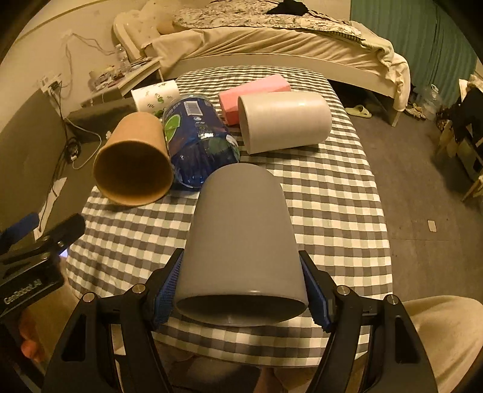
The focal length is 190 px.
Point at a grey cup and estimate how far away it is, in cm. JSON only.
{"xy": [242, 276], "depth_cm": 7.1}
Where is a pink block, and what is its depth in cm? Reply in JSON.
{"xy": [275, 82], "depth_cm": 21.1}
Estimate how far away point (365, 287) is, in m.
0.130
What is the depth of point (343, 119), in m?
0.255
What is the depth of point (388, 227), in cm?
65.4
